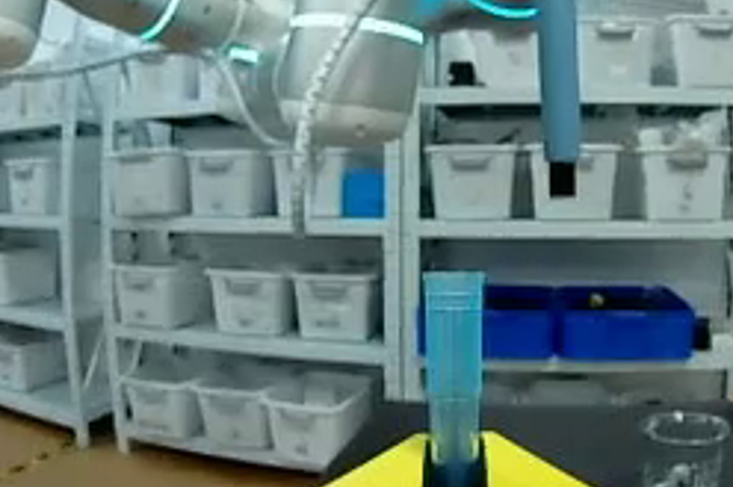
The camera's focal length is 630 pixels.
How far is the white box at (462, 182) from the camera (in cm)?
197.8
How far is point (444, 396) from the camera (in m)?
0.108
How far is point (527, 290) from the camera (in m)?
2.352
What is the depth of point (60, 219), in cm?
212.1
